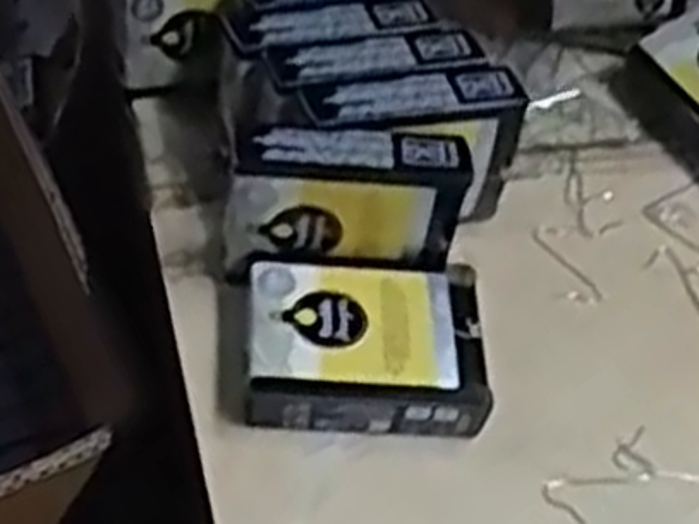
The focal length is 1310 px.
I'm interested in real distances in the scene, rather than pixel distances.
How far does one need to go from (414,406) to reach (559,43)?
0.203 meters

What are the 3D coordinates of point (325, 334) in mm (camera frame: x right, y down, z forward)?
(-7, 22, 399)

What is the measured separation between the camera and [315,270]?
41.4cm

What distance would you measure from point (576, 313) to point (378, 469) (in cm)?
9.3

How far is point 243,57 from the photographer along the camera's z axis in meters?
0.435

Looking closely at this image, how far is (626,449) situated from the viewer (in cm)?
40.5

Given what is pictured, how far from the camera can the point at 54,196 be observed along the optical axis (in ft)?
1.684

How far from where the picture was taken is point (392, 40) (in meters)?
0.442

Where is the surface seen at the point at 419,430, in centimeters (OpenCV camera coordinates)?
(2.1, 5.1, 39.8)

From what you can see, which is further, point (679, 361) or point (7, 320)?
point (7, 320)

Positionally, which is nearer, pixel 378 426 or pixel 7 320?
pixel 378 426

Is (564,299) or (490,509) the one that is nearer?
(490,509)

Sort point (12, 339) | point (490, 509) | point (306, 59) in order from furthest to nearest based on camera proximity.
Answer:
point (12, 339) → point (306, 59) → point (490, 509)

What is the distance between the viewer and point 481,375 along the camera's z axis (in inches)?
15.81

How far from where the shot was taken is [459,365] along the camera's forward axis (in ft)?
1.305

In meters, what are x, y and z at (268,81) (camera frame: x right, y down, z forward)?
(-0.027, -0.060, 0.435)

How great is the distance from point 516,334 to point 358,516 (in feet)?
0.272

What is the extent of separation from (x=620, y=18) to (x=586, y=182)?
0.079 meters

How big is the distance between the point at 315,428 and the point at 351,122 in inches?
3.74

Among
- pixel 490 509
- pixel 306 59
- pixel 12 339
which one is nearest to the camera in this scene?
pixel 490 509

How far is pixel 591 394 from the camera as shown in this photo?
41.7 cm

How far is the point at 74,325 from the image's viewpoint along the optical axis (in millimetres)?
598

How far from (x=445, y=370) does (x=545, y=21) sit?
19.7 centimetres
